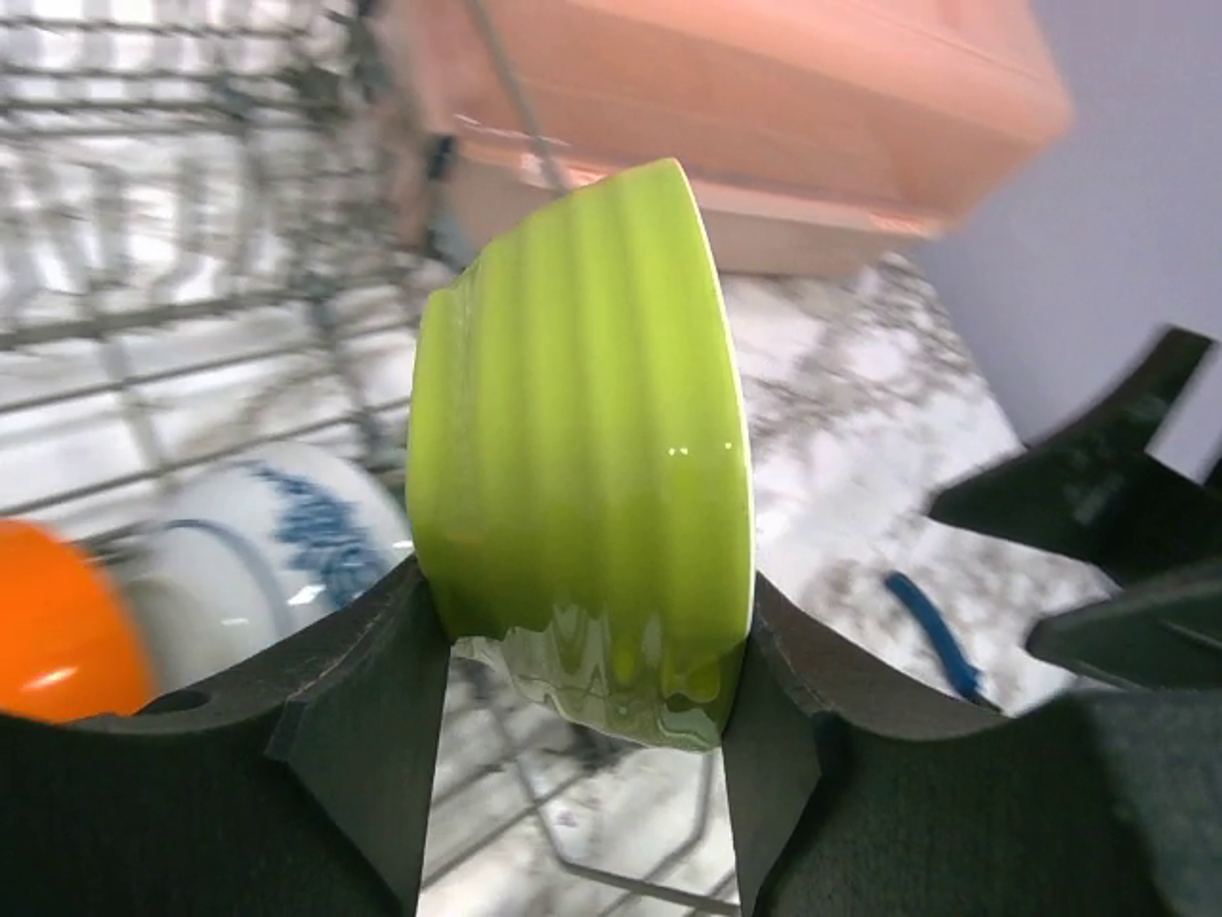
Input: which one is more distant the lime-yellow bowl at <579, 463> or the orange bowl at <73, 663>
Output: That's the orange bowl.
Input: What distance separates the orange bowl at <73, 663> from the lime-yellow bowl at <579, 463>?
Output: Estimated: 17.1 cm.
